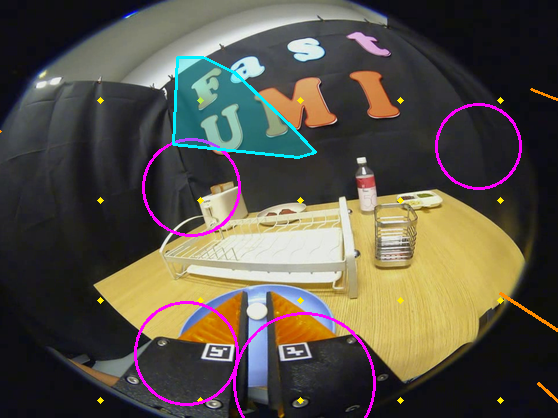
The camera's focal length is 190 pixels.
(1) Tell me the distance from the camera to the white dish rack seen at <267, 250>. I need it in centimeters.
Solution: 45.8 cm
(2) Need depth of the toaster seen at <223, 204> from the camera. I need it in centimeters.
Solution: 69.4 cm
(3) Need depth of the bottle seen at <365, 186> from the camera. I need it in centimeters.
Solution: 52.0 cm
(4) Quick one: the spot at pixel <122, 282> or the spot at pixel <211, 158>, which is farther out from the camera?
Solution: the spot at pixel <211, 158>
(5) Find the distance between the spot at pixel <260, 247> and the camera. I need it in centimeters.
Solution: 47.8 cm
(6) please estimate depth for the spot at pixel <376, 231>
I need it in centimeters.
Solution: 28.0 cm
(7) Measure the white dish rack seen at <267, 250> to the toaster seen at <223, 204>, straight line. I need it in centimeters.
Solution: 32.6 cm
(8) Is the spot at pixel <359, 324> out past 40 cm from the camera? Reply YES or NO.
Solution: NO
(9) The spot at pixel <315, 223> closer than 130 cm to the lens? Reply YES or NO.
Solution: YES
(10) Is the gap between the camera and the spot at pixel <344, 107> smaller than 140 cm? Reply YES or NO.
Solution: YES
